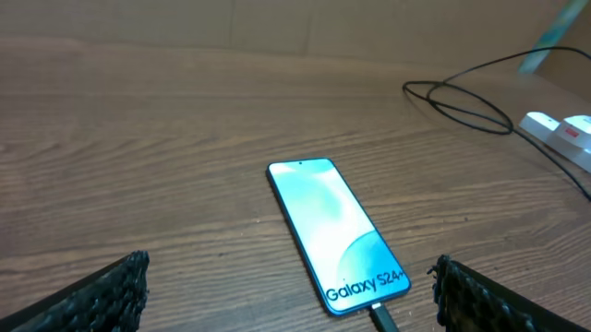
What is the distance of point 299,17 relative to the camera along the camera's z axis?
0.54 m

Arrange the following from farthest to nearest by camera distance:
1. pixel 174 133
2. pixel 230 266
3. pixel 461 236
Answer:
pixel 174 133 > pixel 461 236 > pixel 230 266

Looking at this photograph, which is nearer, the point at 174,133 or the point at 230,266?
the point at 230,266

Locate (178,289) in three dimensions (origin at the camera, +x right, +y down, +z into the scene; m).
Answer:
(-0.079, 0.082, 0.201)

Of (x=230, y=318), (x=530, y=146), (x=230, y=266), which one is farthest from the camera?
(x=530, y=146)

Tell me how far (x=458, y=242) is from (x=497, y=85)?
591 mm

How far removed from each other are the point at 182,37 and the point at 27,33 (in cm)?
20.3

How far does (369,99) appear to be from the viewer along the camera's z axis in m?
0.50

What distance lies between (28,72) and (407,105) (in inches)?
20.93

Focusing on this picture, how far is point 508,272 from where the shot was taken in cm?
27.4

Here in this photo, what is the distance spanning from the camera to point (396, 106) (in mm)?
497

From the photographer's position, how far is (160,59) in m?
0.45

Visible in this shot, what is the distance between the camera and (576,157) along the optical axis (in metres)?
0.47

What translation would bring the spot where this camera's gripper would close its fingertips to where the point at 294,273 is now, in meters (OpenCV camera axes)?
(-0.001, 0.047, 0.133)

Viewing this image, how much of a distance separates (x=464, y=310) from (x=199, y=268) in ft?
0.59

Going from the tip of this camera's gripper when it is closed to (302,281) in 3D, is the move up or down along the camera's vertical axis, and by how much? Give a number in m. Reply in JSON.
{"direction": "down", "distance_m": 0.052}

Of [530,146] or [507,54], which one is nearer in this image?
[530,146]

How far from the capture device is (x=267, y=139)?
0.35 m

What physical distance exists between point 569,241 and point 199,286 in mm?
386

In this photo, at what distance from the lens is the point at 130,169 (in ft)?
0.89

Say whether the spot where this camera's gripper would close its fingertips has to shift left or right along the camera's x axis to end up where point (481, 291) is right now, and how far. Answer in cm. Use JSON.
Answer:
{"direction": "right", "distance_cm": 4.8}

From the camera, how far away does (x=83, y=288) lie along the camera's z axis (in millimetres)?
70

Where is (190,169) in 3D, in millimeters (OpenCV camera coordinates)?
(-101, 2, 288)

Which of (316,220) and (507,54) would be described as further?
(507,54)

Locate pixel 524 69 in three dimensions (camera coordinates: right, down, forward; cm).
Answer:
(66.6, -28.3, 86.4)

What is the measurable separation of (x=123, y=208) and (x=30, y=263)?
0.210 feet

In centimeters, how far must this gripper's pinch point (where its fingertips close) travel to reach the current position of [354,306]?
13.7
